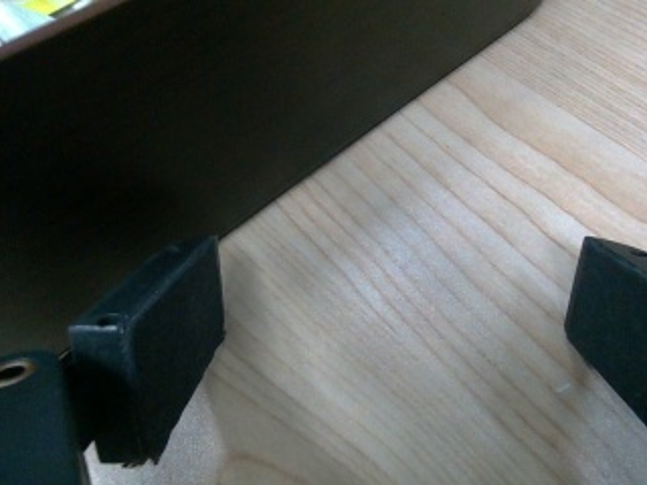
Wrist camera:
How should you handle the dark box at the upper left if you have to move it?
Grip it gently by its side wall and keep it level so nothing inside spills out.
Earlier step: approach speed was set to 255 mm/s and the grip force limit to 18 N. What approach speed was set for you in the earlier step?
255 mm/s
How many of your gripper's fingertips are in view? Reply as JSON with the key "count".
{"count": 2}
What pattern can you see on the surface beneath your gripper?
It has a pale wood-grain pattern with darker curving lines.
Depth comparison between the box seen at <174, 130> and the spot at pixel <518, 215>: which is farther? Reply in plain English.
It's the spot at pixel <518, 215>.
